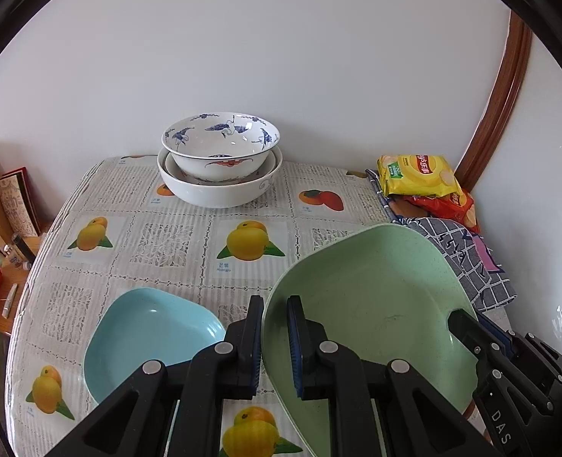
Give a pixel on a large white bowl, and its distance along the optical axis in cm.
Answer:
(217, 192), 29.2 cm

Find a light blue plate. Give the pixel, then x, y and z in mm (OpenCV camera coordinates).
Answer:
(152, 333), at (-134, 108, 201)

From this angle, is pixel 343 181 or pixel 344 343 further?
pixel 343 181

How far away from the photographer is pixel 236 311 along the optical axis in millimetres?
248

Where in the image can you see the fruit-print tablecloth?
(156, 241)

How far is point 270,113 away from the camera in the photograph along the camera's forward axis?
42.4cm

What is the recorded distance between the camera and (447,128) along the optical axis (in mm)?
469

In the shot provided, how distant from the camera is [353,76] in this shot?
0.382 metres

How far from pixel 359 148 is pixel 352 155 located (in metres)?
0.024

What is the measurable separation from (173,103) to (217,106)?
89 mm

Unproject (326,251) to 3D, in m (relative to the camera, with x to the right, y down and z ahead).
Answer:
(0.026, 0.013, 0.129)

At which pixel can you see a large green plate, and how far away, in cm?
(369,302), 14.2 cm

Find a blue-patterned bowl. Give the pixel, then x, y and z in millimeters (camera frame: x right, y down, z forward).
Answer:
(221, 143), at (-109, -159, 404)

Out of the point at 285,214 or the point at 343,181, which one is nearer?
the point at 285,214

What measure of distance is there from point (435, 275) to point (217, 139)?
15.69 inches

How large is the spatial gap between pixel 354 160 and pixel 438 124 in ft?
0.873

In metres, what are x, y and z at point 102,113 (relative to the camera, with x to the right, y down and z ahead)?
(-0.370, -0.251, 0.341)

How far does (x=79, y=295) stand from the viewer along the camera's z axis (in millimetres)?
206

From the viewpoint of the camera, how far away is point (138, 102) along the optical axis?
351 mm

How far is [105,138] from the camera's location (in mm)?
379

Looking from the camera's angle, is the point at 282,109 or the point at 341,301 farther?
the point at 282,109

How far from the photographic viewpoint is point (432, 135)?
19.07 inches
